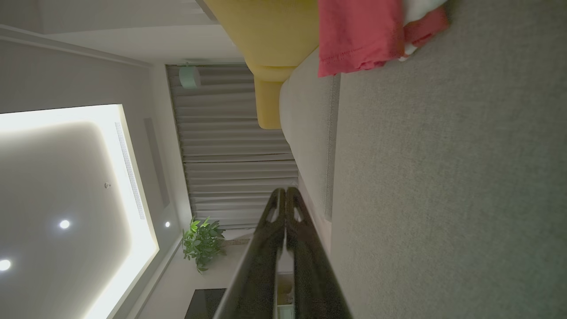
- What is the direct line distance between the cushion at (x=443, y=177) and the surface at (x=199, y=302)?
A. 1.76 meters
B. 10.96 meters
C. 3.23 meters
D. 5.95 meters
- C
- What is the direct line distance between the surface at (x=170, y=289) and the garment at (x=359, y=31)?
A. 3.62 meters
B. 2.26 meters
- A
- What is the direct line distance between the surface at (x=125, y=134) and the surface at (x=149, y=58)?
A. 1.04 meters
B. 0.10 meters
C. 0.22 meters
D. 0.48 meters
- A
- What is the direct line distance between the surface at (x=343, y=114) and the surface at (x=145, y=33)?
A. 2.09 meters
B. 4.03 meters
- A
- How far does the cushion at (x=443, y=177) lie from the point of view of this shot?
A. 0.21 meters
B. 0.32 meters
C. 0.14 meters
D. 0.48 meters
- C
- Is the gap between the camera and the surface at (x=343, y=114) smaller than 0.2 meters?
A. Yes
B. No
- B
